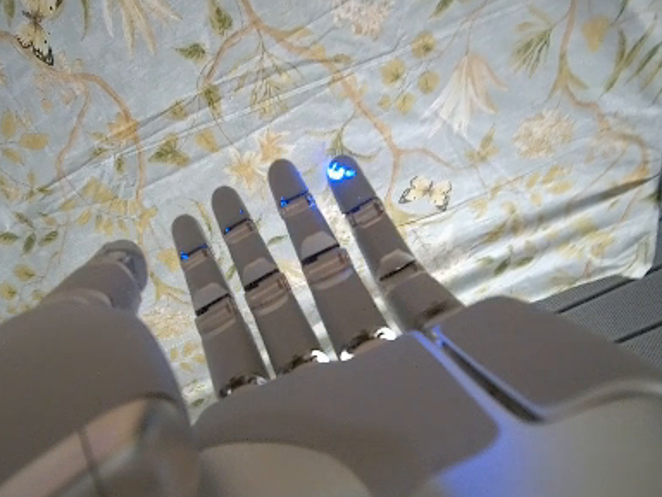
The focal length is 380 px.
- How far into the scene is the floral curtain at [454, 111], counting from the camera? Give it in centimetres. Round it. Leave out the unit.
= 61
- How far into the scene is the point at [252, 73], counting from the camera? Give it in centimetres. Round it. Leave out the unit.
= 52
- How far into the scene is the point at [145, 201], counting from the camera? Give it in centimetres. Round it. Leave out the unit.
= 56
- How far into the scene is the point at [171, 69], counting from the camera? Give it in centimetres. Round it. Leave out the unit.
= 49
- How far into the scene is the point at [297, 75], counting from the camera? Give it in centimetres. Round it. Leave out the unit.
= 54
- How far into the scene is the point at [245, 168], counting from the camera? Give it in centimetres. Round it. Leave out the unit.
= 57
